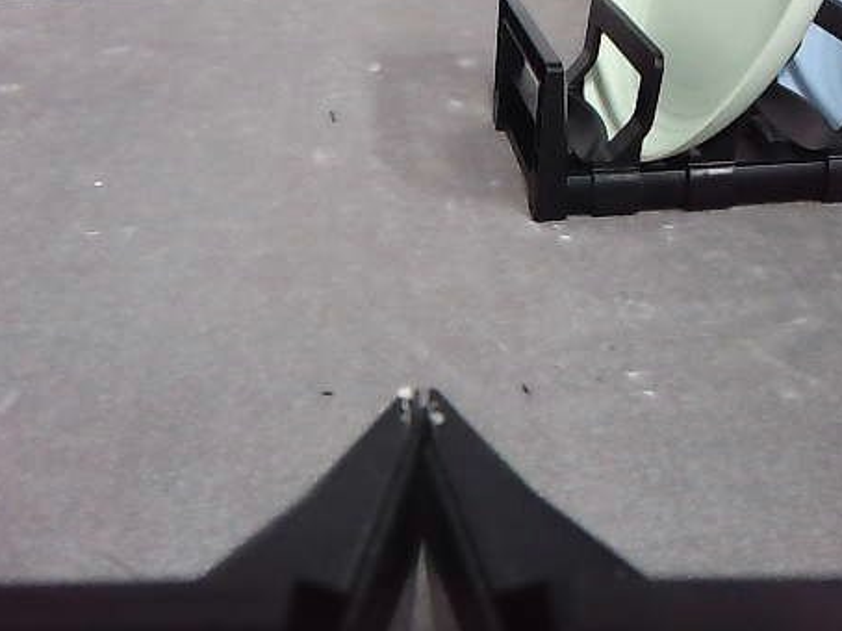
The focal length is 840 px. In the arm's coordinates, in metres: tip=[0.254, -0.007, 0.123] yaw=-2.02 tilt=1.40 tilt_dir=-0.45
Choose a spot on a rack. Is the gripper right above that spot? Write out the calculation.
Rack: at (779, 154)
Spot straight below the gripper: below the picture
Offset right in the picture ≈ 0.181 m
Offset up in the picture ≈ 0.289 m
Picture right, in the arm's axes = (cos(yaw), sin(yaw)) = (cos(-2.02), sin(-2.02)) = (-0.434, -0.901)
Picture up, in the arm's axes = (-sin(yaw), cos(yaw)) = (0.901, -0.434)
Move = offset right * picture right + offset up * picture up = 0.181 * (-0.434, -0.901) + 0.289 * (0.901, -0.434) = (0.182, -0.289) m
Target = tip + move = (0.254, -0.007) + (0.182, -0.289) = (0.436, -0.296) m
Distance to move = sqrt(0.182^2 + (-0.289)^2) = 0.342 m
Lined up (within 0.02 m)? 0.342 >= 0.02, so no
